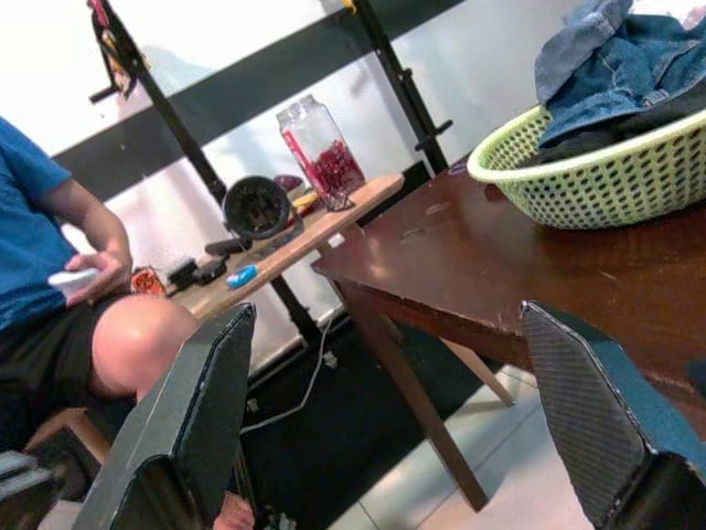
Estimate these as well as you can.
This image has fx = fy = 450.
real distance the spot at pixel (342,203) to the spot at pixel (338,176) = 8.2 centimeters
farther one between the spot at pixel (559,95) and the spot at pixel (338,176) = The spot at pixel (338,176)
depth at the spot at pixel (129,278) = 90.7 centimeters
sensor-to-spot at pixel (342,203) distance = 103.7 centimeters
